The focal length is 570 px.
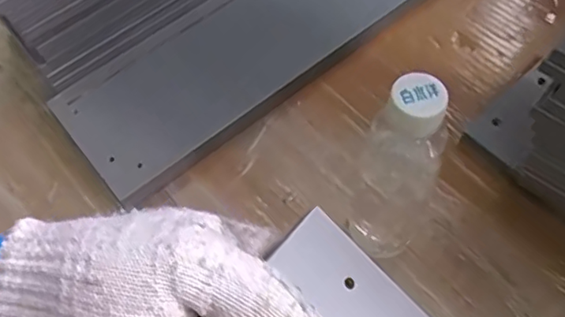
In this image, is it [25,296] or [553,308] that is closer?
[25,296]

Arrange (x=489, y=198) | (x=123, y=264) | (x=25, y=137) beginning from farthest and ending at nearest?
(x=25, y=137)
(x=489, y=198)
(x=123, y=264)

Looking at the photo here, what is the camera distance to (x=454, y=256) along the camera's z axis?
17.99 inches

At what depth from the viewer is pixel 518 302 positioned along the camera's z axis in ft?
1.44

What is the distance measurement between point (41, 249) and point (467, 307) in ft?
1.13

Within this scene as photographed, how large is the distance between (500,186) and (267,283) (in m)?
0.35

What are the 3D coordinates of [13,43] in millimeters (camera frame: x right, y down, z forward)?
(-274, -117, 578)

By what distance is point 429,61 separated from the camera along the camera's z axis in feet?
1.88

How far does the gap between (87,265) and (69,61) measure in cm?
36.4

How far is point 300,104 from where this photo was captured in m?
0.53

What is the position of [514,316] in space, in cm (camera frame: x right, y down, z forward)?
(17.7, 12.1, 43.4)

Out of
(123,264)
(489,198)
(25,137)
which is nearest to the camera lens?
(123,264)

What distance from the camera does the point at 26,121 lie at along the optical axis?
553mm

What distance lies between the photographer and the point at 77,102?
516 millimetres

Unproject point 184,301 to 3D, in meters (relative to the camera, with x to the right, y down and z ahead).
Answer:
(-0.033, 0.049, 0.193)

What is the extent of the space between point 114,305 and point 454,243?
1.110 feet

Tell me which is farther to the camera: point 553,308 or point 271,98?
point 271,98

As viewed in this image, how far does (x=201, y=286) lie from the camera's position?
0.19 meters

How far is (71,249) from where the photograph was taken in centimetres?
19.6

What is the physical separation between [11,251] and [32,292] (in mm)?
18

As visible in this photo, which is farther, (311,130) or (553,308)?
(311,130)

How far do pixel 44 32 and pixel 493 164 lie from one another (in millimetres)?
400

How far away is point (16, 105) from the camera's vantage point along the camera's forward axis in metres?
0.55
